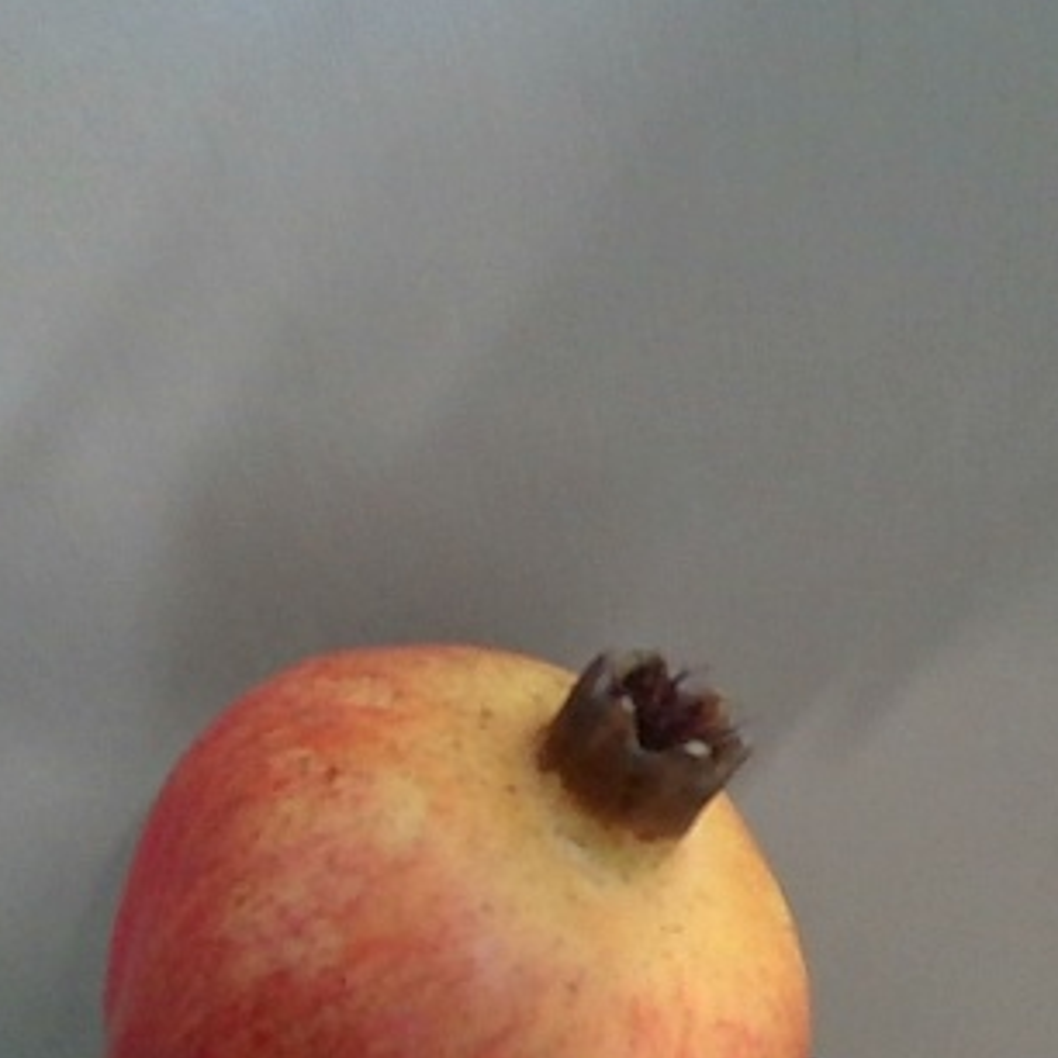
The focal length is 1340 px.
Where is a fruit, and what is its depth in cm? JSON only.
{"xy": [458, 973], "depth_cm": 10.9}
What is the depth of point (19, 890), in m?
0.201
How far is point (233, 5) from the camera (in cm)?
17.3
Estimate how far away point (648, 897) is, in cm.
11.6
